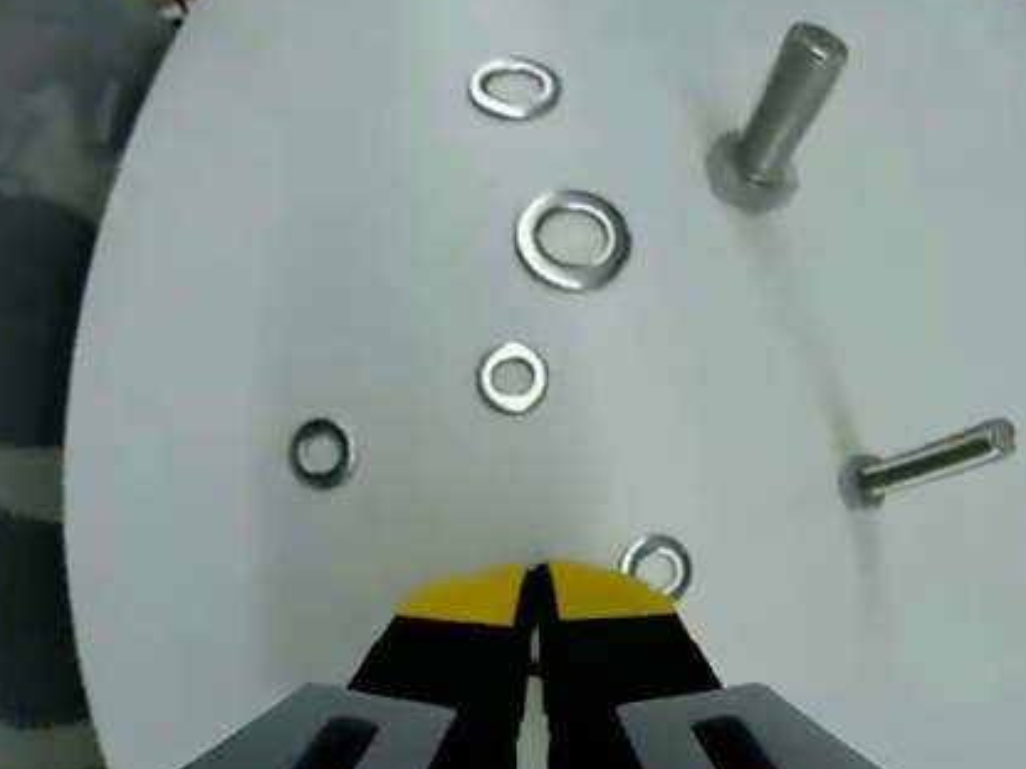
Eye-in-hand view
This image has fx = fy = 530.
Can I get the width of the small washer at (515, 352)? Answer in mm. Answer: 18 mm
What's the distance to the small washer at (515, 352) from the camera position? Answer in mm. Answer: 144 mm
